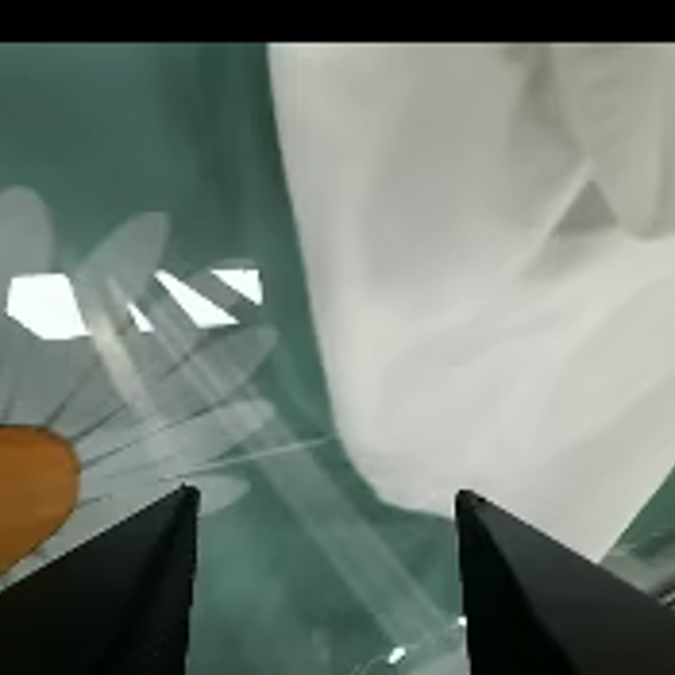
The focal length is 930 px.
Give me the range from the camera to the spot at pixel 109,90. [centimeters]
13.4 cm

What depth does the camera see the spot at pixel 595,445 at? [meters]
0.318 m

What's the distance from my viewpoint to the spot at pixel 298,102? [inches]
6.1 in

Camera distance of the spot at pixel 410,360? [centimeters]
21.8 cm

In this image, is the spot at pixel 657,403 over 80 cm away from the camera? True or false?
false

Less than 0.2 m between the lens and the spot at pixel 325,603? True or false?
false

